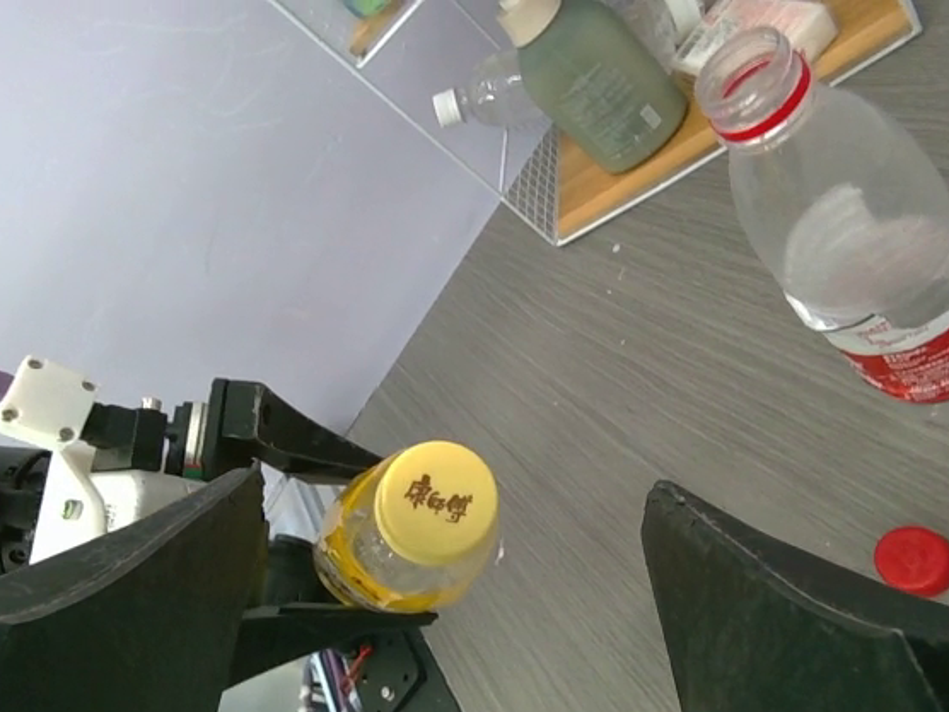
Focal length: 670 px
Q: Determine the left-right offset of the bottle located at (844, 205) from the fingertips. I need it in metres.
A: 0.129 to the right
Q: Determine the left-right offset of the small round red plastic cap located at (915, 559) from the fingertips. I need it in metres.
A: 0.210 to the right
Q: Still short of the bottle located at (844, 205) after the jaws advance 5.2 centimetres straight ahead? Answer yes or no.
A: Yes.
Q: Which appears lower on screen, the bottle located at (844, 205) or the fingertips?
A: The fingertips.
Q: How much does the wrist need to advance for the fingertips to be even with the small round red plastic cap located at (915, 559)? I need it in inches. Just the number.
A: 2.4
